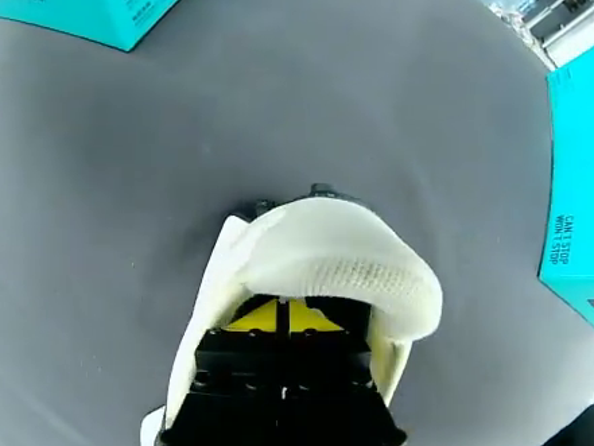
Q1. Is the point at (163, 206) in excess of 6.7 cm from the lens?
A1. Yes

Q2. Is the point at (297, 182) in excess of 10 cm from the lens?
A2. Yes

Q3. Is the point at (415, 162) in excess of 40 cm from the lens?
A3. No

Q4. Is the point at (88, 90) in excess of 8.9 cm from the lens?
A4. Yes

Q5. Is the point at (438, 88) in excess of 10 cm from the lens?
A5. Yes

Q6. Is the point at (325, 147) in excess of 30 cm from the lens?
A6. No

